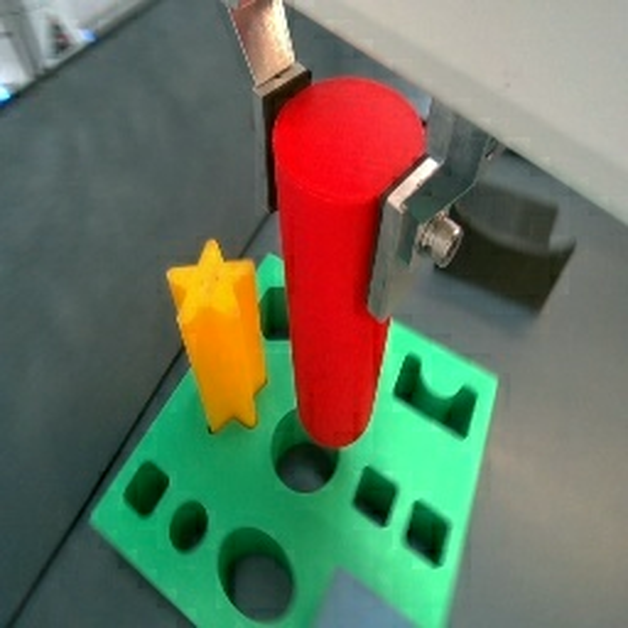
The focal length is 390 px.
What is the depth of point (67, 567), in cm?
29.4
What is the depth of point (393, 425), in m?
0.300
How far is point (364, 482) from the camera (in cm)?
29.8
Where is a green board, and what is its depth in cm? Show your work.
Location: (391, 509)
Endpoints: (167, 404), (460, 560)
Size in pixels = sqrt((460 - 167)^2 + (560 - 404)^2) = 332 px
True size ≈ 23.0 cm
Depth = focal length * true size / size in pixels = 390 * 23.0 / 332 = 27.0 cm
